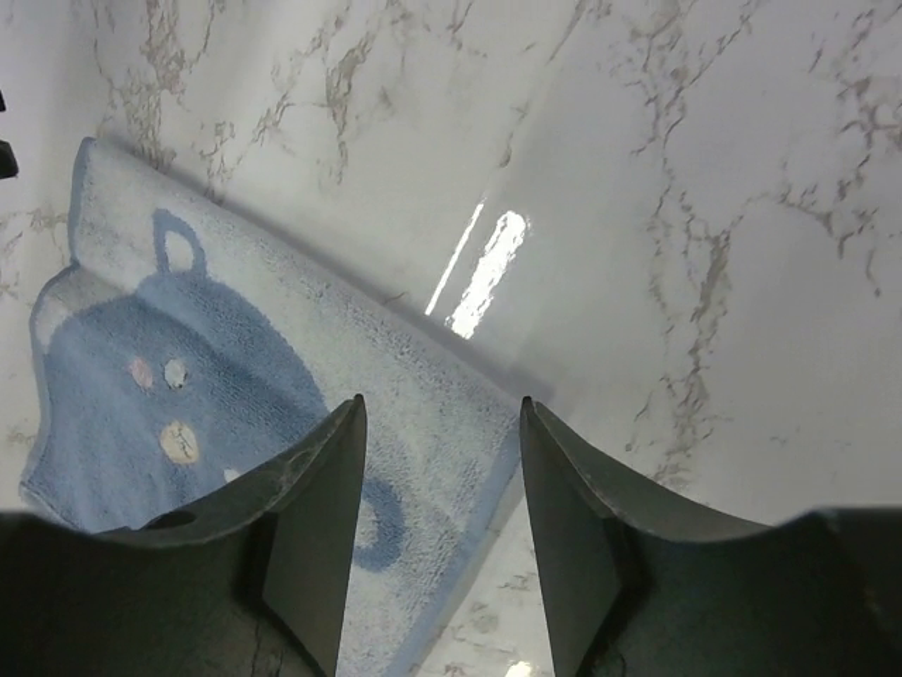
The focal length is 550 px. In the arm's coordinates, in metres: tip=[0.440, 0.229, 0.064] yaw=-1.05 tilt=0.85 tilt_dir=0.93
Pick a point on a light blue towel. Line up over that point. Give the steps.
Light blue towel: at (195, 344)
Spot straight below the gripper: (503, 383)
Error right in the image ~ -0.146 m
Error up in the image ~ 0.008 m
Image right, in the arm's axes = (cos(yaw), sin(yaw)) = (cos(-1.05), sin(-1.05)) = (0.498, -0.867)
Image up, in the arm's axes = (-sin(yaw), cos(yaw)) = (0.867, 0.498)
Move = error right * image right + error up * image up = -0.146 * (0.498, -0.867) + 0.008 * (0.867, 0.498) = (-0.066, 0.131) m
Goal = tip + move = (0.440, 0.229) + (-0.066, 0.131) = (0.374, 0.360) m
Length of the move = sqrt((-0.066)**2 + 0.131**2) = 0.147 m
Lined up already (within 0.02 m)? 0.147 >= 0.02, so no
